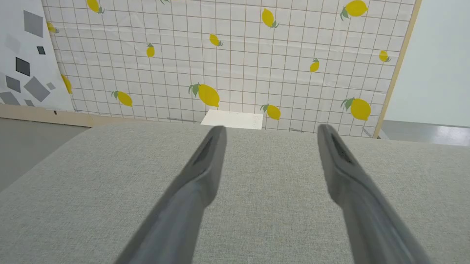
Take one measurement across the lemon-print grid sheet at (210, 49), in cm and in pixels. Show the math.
Actual size ≈ 124.4 cm
Edges: (51, 37), (395, 64)
Apparent size = √((395 - 51)² + (64 - 37)²) = 345 px
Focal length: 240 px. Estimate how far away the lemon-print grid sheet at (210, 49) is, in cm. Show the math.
Depth = focal length × actual size / apparent size = 240 × 124.4 / 345 = 86.5 cm
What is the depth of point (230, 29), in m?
0.81
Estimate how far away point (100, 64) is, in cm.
89.1
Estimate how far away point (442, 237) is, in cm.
24.0
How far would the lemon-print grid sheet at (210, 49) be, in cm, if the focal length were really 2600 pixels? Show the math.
Depth = focal length × actual size / apparent size = 2600 × 124.4 / 345 = 937.5 cm
